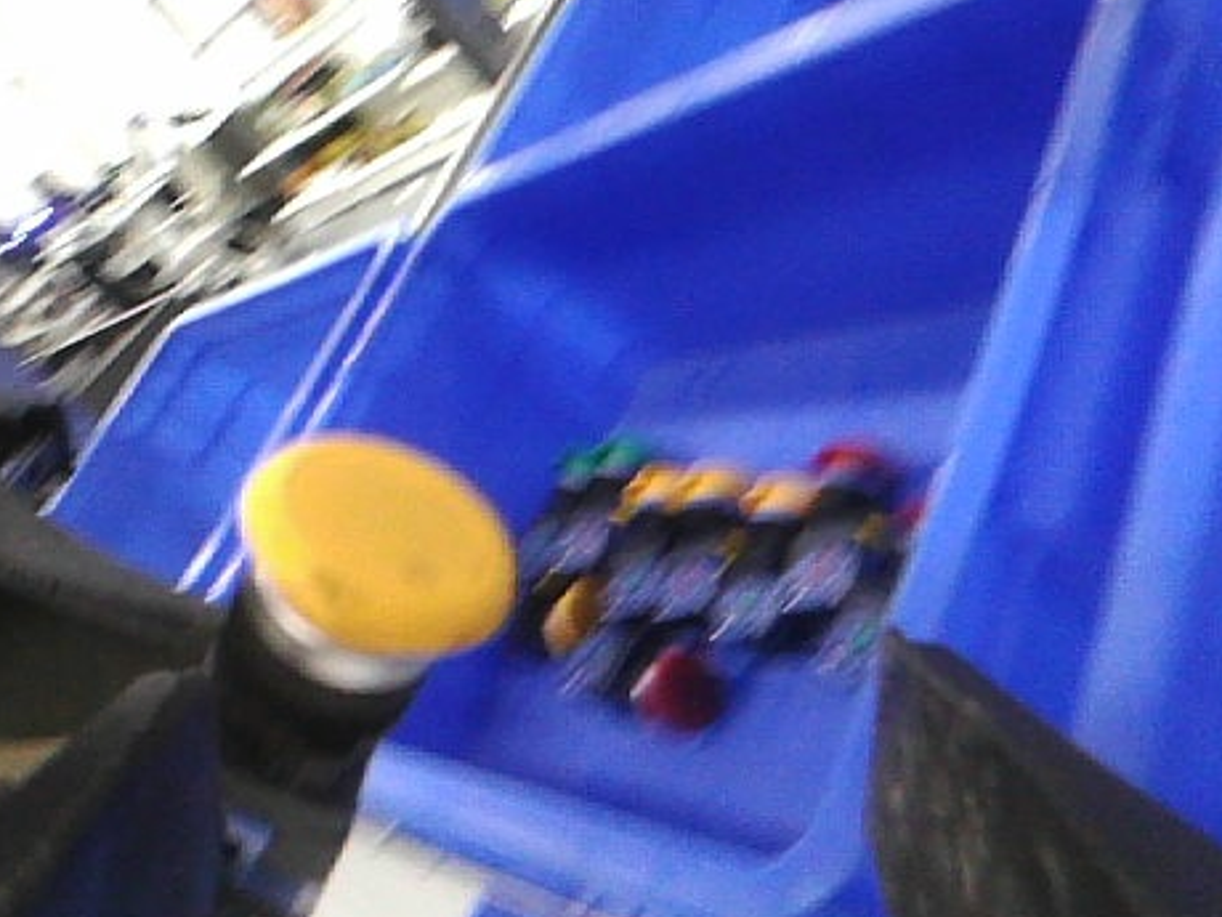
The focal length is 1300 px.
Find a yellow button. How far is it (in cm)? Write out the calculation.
Location: (373, 538)
Opposite edges: (268, 458), (490, 631)
Span in the image = sqrt((490 - 268)**2 + (631 - 458)**2) = 281 px
Real span ~ 3.7 cm
Depth = focal length * real span / span in the image = 1300 * 3.7 / 281 = 17.1 cm
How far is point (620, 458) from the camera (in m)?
0.684
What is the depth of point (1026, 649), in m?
0.305
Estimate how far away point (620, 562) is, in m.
0.633
